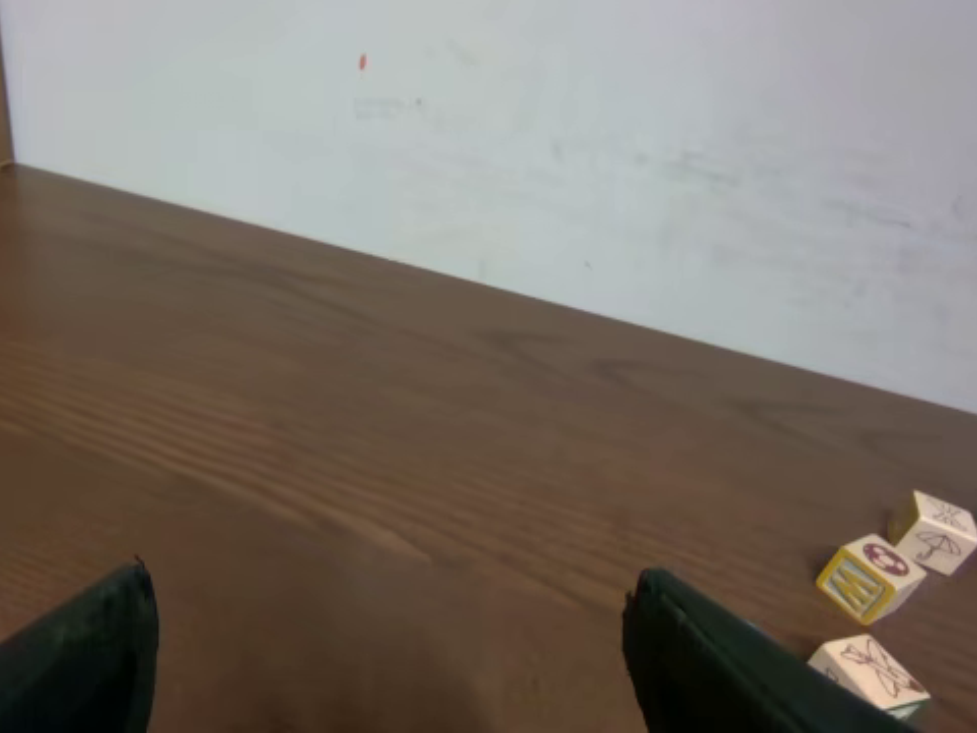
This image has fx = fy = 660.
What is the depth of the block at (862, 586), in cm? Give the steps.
Physical size ≈ 4.0 cm
Endpoints: (844, 610), (894, 548)
Size in pixels = √((894 − 844)² + (610 − 548)²) = 80 px
Depth = focal length × physical size ÷ size in pixels = 660 × 4.0 ÷ 80 = 33.0 cm
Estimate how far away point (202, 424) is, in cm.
38.2
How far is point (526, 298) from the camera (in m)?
0.609
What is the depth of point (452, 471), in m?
0.384
